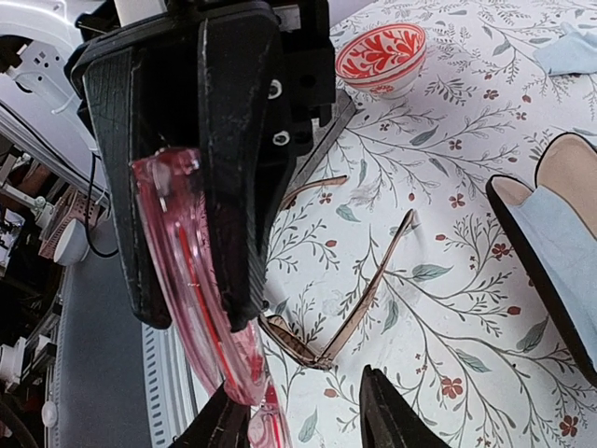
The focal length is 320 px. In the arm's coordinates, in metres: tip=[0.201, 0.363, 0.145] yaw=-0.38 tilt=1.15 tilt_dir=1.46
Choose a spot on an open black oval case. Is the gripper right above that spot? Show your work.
Open black oval case: at (550, 243)
Where the gripper would land: (304, 384)
Gap right in the image ≈ 0.123 m
Gap up in the image ≈ 0.071 m
Image right, in the arm's axes = (cos(yaw), sin(yaw)) = (cos(-0.38), sin(-0.38)) = (0.929, -0.371)
Image up, in the arm's axes = (-sin(yaw), cos(yaw)) = (0.371, 0.929)
Move = gap right × image right + gap up × image up = 0.123 × (0.929, -0.371) + 0.071 × (0.371, 0.929) = (0.141, 0.020) m
New position = tip + move = (0.201, 0.363) + (0.141, 0.020) = (0.342, 0.383) m
Distance to move = √(0.141² + 0.020²) = 0.142 m
Lined up (within 0.02 m)? 0.142 ≥ 0.02, so no
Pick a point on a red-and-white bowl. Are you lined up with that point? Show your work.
Red-and-white bowl: at (381, 53)
Where the gripper would land: (304, 384)
Gap right in the image ≈ 0.065 m
Gap up in the image ≈ 0.369 m
Image right, in the arm's axes = (cos(yaw), sin(yaw)) = (cos(-0.38), sin(-0.38)) = (0.929, -0.371)
Image up, in the arm's axes = (-sin(yaw), cos(yaw)) = (0.371, 0.929)
Move = gap right × image right + gap up × image up = 0.065 × (0.929, -0.371) + 0.369 × (0.371, 0.929) = (0.197, 0.319) m
New position = tip + move = (0.201, 0.363) + (0.197, 0.319) = (0.398, 0.682) m
Distance to move = √(0.197² + 0.319²) = 0.375 m
Lined up (within 0.02 m)? 0.375 ≥ 0.02, so no
